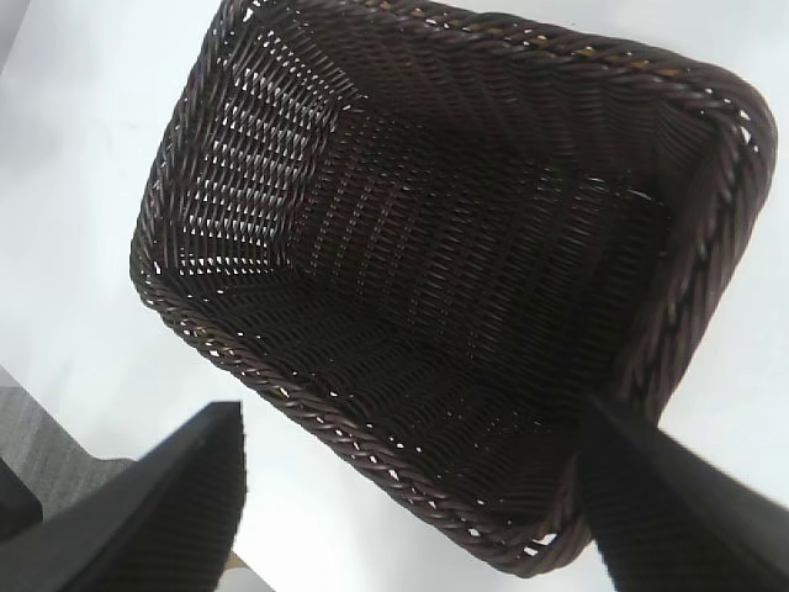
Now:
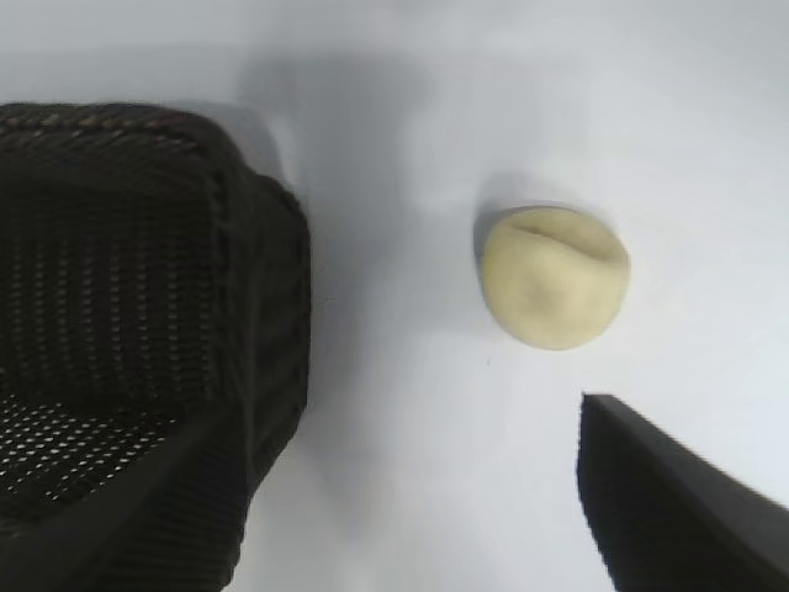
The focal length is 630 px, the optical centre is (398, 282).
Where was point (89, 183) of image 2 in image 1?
[476, 122]
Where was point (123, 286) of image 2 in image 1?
[451, 230]
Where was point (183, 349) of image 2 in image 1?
[489, 311]
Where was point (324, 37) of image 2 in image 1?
out of view
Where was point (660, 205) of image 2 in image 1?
out of view
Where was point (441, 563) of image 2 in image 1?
out of view
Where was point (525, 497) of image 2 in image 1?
out of view
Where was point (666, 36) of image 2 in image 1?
out of view
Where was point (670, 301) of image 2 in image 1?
out of view
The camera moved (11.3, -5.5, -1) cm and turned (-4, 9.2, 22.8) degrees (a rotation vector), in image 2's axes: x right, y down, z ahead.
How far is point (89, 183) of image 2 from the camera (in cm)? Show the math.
In image 1: (476, 122)
Lens distortion: small
With the camera's turn undone = (476, 122) rotated by (4, -9.2, -22.8) degrees = (299, 77)
Disparity in x = 299 - 89 = 210 px
Pixels from centre = 299 - 398 = -99 px
Depth = (focal length * move right - pixels from centre * move ahead) / disparity = (630 * 11.3 - (-99) * (-1)) / 210 = (7119 - 99) / 210 = 7020 / 210 = 33.4 cm
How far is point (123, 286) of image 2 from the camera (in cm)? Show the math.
In image 1: (451, 230)
Lens distortion: small
With the camera's turn undone = (451, 230) rotated by (4, -9.2, -22.8) degrees = (319, 190)
Disparity in x = 319 - 123 = 196 px
Pixels from centre = 319 - 398 = -79 px
Depth = (focal length * move right - pixels from centre * move ahead) / disparity = (630 * 11.3 - (-79) * (-1)) / 196 = (7119 - 79) / 196 = 7040 / 196 = 35.9 cm
